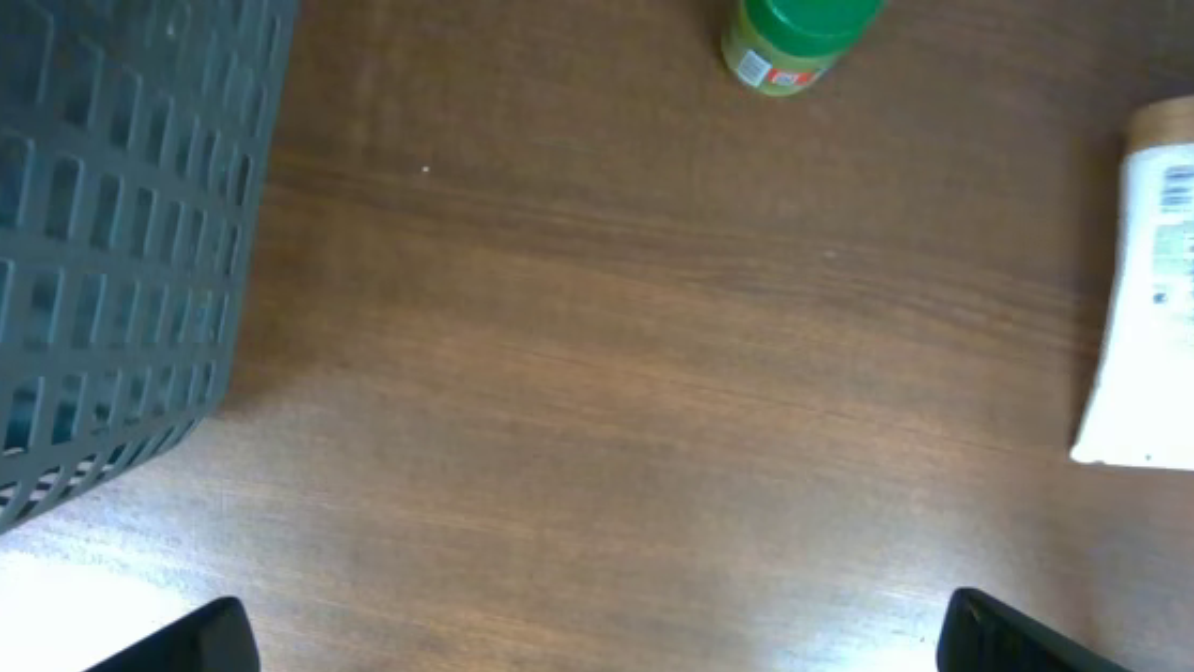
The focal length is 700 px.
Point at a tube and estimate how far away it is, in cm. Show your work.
Position in the image: (1150, 420)
Endpoints: (1149, 465), (1163, 104)
Span in pixels = sqrt((1163 - 1149)^2 + (465 - 104)^2) = 361 px
Actual span: about 21.6 cm
Distance = focal length * actual span / span in pixels = 700 * 21.6 / 361 = 41.9 cm
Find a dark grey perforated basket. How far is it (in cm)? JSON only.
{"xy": [99, 99], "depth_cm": 22.9}
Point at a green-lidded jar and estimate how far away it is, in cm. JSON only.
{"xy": [788, 35], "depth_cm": 34.4}
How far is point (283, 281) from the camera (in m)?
0.414
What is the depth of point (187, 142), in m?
0.297
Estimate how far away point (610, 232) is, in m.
0.419
